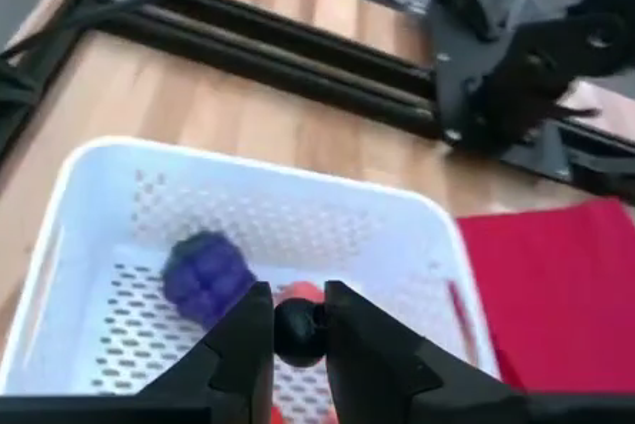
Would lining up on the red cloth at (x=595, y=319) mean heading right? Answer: Yep
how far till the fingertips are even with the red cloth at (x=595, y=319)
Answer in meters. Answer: Around 0.195 m
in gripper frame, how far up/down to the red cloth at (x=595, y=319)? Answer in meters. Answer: Down 0.125 m
